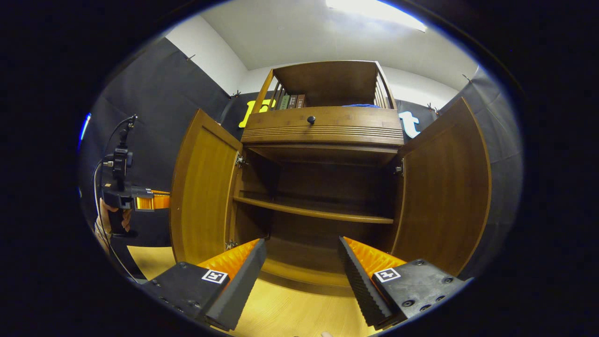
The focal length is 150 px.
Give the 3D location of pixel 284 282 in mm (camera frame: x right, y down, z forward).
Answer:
(-70, 551, 488)

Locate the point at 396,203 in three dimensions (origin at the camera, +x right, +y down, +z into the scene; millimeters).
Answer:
(264, 98, 346)

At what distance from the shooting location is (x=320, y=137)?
43.5cm

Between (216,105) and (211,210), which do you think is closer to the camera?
(211,210)

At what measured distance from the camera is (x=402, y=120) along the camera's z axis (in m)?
0.888

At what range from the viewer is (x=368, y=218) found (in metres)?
0.374

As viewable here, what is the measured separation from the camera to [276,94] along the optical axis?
3.032 ft

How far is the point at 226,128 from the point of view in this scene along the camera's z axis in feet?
3.618

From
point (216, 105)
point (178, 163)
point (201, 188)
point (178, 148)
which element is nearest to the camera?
point (178, 163)

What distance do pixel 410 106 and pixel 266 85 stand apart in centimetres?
115.0

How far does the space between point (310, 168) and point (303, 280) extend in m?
0.629

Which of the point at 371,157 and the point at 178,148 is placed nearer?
the point at 371,157

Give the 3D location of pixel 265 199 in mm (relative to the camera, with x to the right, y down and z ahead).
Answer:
(-178, 157, 733)

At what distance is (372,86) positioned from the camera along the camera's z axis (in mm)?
669

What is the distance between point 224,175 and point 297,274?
47.9 centimetres

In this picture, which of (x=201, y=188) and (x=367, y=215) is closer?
(x=201, y=188)

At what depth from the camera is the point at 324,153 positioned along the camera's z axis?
1.669ft

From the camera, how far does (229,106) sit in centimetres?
116.9

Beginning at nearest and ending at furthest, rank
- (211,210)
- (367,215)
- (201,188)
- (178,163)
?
(178,163) → (201,188) → (211,210) → (367,215)

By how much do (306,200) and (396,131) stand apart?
58.4 cm

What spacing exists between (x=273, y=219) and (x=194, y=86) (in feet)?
4.028

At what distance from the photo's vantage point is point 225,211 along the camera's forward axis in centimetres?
44.9

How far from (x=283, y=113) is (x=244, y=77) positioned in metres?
2.220
